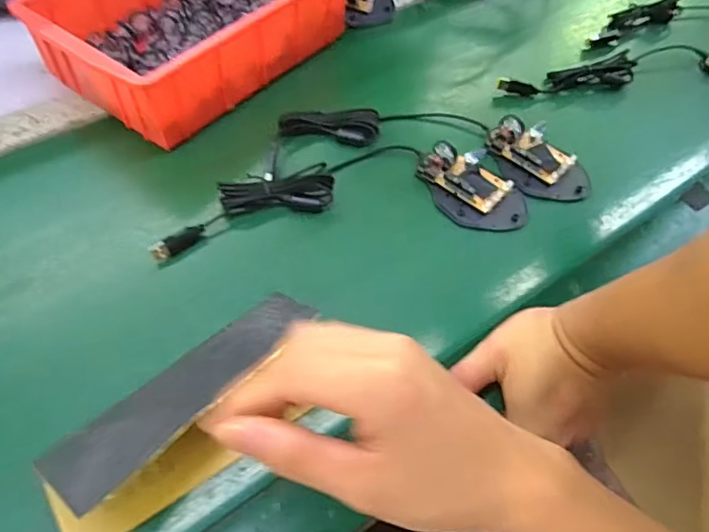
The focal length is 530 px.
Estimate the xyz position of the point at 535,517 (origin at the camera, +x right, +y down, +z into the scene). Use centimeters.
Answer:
(7.7, 10.7, 22.9)

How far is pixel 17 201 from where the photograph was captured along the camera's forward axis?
0.450 m

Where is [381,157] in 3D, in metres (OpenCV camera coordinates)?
(0.026, -0.103, 0.503)

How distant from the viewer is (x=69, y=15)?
53.0 cm

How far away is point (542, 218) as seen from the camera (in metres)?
0.483

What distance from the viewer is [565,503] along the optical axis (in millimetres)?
232

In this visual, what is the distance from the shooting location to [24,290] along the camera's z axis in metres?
0.409

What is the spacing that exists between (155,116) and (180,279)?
15.1 centimetres

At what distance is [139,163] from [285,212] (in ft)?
0.474

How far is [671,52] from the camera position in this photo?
652 millimetres

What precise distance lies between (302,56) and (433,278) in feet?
0.978

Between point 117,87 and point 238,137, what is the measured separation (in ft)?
0.384

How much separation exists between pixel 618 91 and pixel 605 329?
0.399 m

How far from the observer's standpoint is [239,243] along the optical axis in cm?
45.3

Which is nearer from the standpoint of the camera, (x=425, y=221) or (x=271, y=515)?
(x=271, y=515)

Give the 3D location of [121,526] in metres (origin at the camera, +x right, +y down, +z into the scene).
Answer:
(-0.140, 0.157, 0.317)

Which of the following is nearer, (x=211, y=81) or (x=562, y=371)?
(x=562, y=371)

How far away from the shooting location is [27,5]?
0.493 meters

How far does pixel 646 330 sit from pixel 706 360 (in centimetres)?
3.7

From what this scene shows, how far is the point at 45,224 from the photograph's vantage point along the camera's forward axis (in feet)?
1.450

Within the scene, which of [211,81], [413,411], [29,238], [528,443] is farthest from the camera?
[211,81]

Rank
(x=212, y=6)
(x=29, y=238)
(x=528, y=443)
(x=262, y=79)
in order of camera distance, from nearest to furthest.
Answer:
(x=528, y=443), (x=29, y=238), (x=262, y=79), (x=212, y=6)

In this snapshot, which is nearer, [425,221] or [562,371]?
[562,371]
